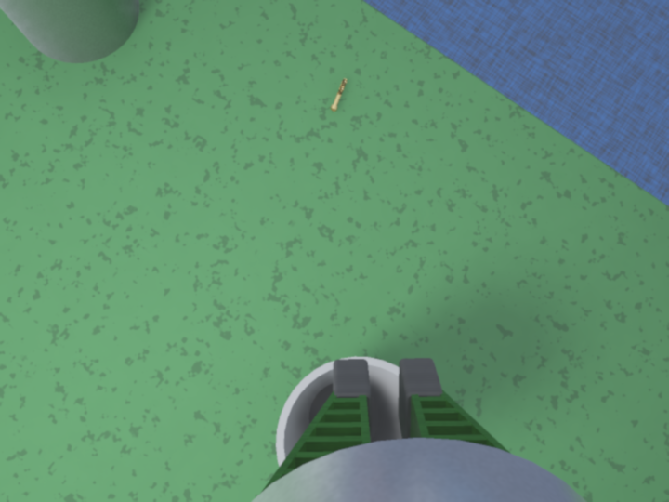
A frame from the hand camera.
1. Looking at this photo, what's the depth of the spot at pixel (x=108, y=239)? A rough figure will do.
349 mm
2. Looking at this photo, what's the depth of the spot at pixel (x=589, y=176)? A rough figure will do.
369 mm
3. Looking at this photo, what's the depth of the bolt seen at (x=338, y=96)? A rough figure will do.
369 mm
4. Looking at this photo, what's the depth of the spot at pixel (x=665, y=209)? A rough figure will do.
367 mm
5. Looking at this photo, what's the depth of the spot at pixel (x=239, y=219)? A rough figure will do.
354 mm
